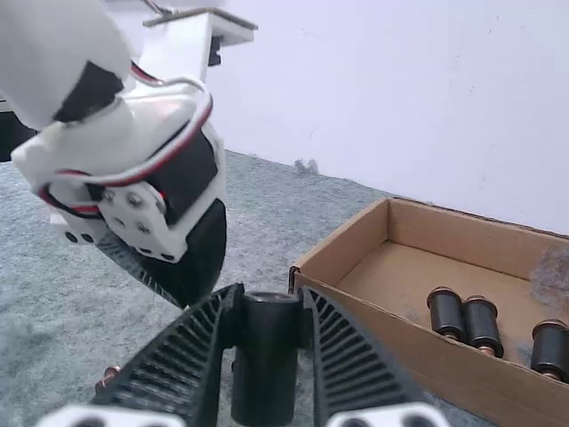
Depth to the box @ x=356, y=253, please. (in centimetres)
31.9
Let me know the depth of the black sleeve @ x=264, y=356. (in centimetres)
12.1
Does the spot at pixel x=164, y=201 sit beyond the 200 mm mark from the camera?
no
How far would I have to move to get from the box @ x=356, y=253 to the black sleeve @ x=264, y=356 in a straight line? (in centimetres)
20.9
